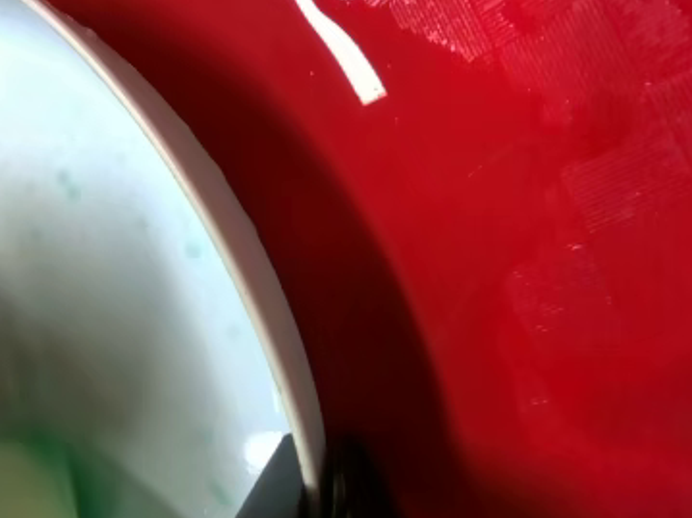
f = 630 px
Looking at the spot at 515,16 and the spot at 326,341, what sits nearer the lens is the spot at 515,16.
The camera is separated from the spot at 211,149 by 9.8 cm.
The spot at 6,351 has a depth from the camera of 12.9 cm.
The 3D distance between the spot at 326,341 and the spot at 211,149 comes to 3.5 cm.
The segment joining the spot at 500,222 and the spot at 54,45 has a length of 8.1 cm.
